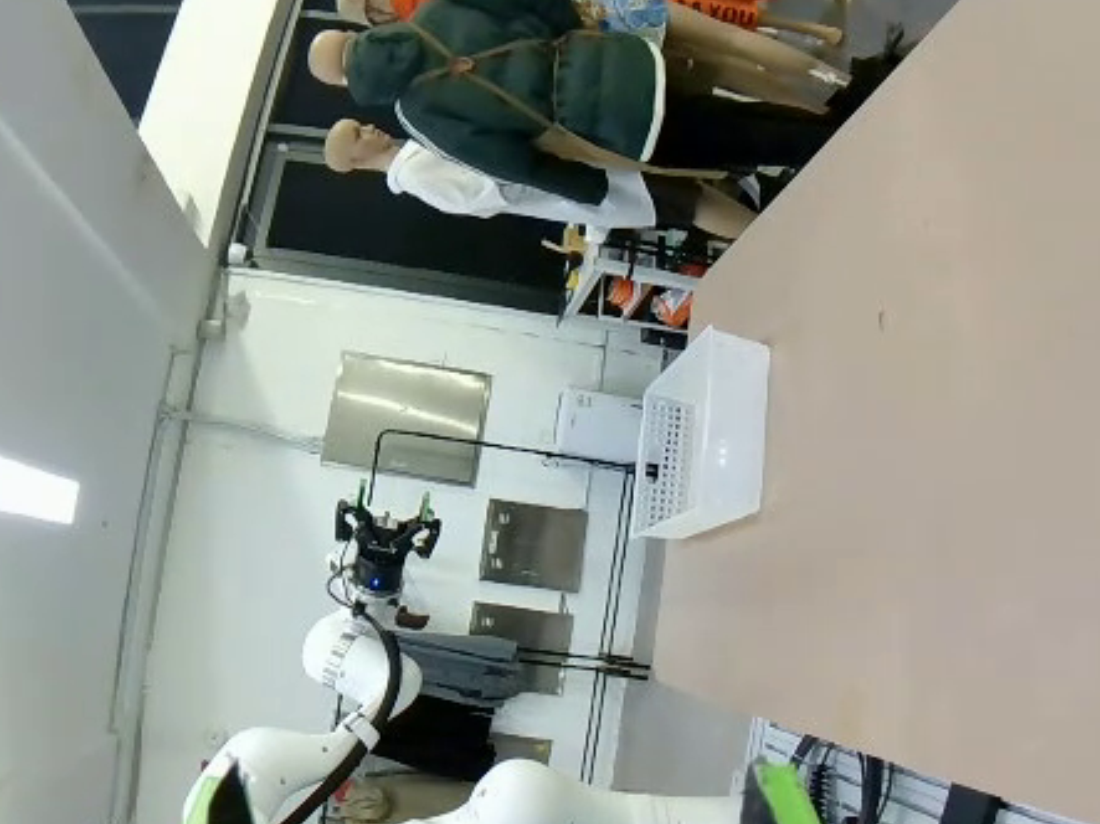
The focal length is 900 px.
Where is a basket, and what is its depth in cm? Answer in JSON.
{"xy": [708, 438], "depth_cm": 94.1}
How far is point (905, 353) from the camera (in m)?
0.658
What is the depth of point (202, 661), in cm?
399.7
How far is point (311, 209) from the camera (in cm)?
442.7
